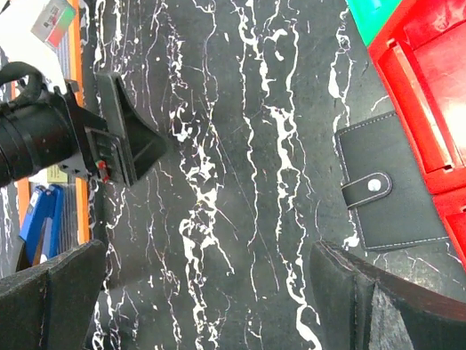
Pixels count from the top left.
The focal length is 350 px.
Q1. how far from the card holder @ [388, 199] are the gripper tips right now
A) 7.2 inches
B) 4.7 inches
A1. A

